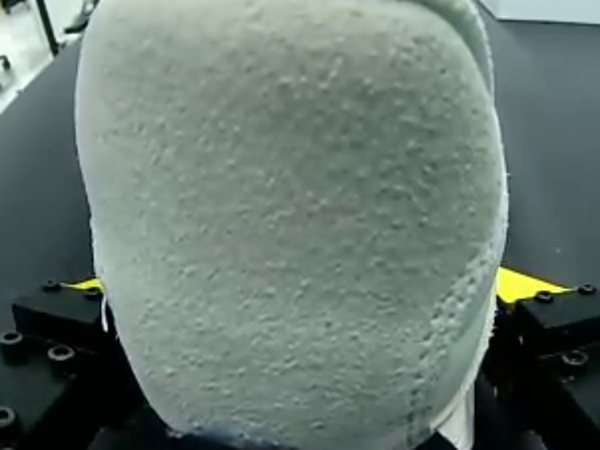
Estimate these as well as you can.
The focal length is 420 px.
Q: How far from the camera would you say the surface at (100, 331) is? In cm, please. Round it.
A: In camera coordinates, the surface at (100, 331) has a depth of 8 cm.
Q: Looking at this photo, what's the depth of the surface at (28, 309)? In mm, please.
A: The camera sees the surface at (28, 309) at a depth of 75 mm.
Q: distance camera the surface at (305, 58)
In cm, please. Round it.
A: The distance from the camera to the surface at (305, 58) is 4 cm.
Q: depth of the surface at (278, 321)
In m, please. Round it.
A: The surface at (278, 321) appears at a camera distance of 0.06 m.
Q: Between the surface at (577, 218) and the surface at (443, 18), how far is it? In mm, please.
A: The direct distance between the surface at (443, 18) and the surface at (577, 218) works out to 147 mm.
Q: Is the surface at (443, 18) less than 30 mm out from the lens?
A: No.
